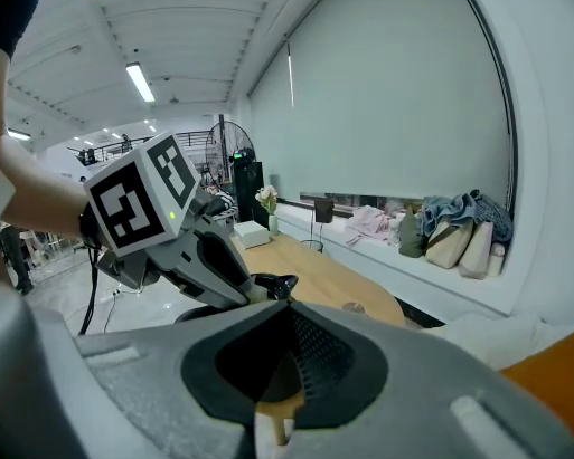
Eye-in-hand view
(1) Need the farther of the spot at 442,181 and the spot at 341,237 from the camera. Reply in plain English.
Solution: The more distant is the spot at 341,237.
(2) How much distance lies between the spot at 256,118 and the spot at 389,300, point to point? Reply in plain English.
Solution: Straight line: 3.131 m.
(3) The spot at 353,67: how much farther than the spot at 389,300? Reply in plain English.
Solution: Roughly 0.462 m farther from the camera.
